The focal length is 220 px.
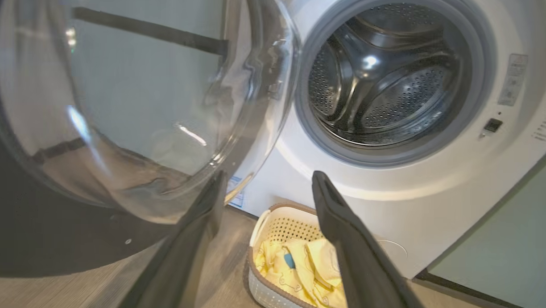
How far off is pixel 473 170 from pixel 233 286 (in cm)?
56.0

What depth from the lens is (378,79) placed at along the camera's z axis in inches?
15.37

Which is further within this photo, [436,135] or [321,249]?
[321,249]

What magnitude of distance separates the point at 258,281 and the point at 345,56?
0.440 m

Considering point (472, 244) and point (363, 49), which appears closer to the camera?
point (363, 49)

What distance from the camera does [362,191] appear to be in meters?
0.508

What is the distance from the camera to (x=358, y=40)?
14.36 inches

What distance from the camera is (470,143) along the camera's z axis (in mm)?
387

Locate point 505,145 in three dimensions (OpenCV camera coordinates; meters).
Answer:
(0.398, -0.014, 0.358)

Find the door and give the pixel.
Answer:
(120,102)

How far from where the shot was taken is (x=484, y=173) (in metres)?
0.389

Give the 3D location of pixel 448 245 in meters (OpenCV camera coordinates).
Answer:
(0.402, 0.211, 0.496)

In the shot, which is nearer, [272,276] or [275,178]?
[272,276]

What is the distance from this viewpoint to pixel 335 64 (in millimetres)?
395

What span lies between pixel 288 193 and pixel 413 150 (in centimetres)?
29.9

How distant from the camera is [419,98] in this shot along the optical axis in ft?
1.263

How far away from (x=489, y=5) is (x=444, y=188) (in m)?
0.318

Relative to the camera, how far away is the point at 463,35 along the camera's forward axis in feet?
1.021
